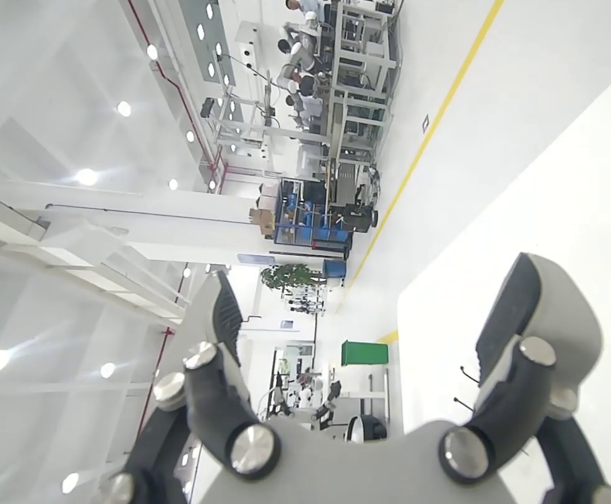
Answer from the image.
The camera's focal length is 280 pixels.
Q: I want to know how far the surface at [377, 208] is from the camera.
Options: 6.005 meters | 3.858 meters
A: 3.858 meters
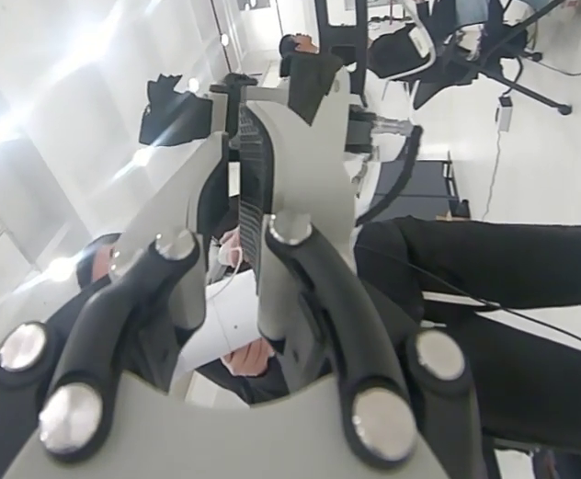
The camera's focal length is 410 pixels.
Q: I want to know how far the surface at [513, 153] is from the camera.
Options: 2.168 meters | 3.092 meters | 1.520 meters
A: 3.092 meters
